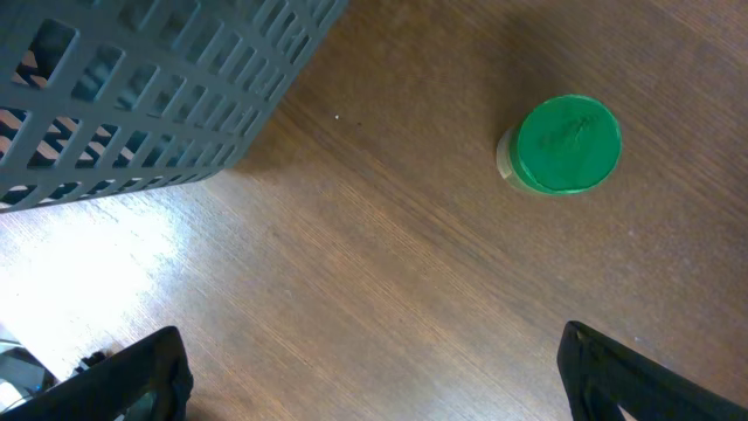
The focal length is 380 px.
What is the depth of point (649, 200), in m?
0.323
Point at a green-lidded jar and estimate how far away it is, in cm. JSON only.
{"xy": [559, 151], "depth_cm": 25.2}
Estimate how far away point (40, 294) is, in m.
0.419
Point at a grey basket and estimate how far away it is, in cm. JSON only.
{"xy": [144, 87], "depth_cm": 18.3}
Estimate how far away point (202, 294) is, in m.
0.390
